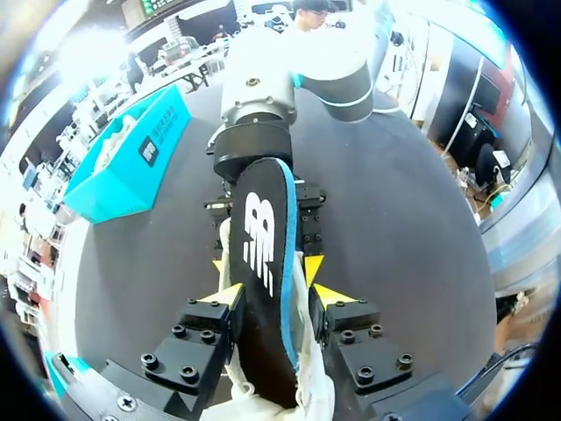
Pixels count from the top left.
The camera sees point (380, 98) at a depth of 42.8 centimetres.
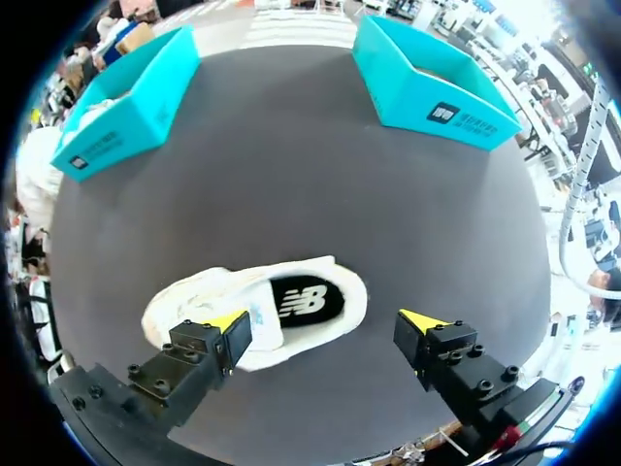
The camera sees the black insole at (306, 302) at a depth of 22.2 centimetres.
